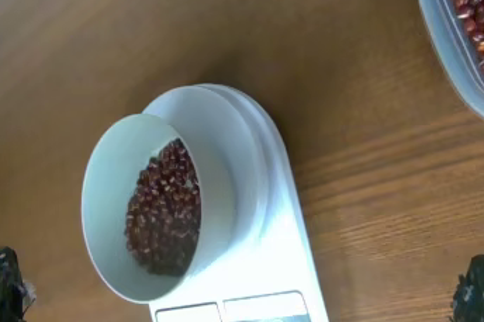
remaining fingertip advance to the bowl at (139, 135)?
(1) 218 mm
(2) 340 mm
Answer:
(1)
remaining fingertip advance to the scale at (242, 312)?
(1) 15 mm
(2) 156 mm
(3) 72 mm
(4) 33 mm
Answer:
(2)
The bowl at (139, 135), left or right of the fingertips, and how much?
(1) 78 mm right
(2) 78 mm left
Answer:
(2)
how far to strafe and how far to raise or lower to aim at the scale
(1) 4 mm left, 189 mm up
(2) 4 mm left, 189 mm down
Answer:
(2)
